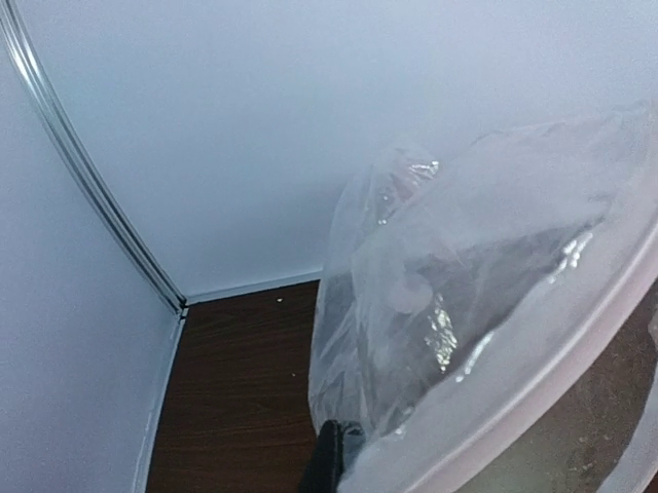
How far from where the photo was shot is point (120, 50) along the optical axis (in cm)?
37.0

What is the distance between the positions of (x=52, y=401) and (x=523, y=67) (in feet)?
2.68

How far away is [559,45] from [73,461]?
92.1 cm

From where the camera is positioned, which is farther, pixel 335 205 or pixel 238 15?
pixel 335 205

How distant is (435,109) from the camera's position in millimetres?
458

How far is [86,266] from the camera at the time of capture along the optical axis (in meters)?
0.47

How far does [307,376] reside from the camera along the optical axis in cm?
47.9

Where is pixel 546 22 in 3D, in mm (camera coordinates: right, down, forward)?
(301, -340, 358)

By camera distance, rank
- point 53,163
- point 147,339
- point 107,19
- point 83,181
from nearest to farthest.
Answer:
1. point 107,19
2. point 53,163
3. point 83,181
4. point 147,339

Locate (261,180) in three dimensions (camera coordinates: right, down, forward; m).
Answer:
(-0.120, -0.120, 0.526)

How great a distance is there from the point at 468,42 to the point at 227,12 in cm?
32.5

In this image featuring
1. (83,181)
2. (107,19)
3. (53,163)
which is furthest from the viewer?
(83,181)

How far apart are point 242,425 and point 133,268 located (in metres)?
0.37

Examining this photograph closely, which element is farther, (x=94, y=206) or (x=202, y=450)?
(x=94, y=206)

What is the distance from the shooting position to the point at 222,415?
455mm

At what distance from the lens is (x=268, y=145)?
48.8cm

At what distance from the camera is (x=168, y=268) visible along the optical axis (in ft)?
2.10

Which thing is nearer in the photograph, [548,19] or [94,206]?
[548,19]

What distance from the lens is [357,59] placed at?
1.346 feet

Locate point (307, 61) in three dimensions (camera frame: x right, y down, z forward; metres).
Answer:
(-0.040, -0.261, 0.411)

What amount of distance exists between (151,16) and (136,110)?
146 millimetres

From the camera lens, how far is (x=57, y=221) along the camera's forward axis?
0.41m
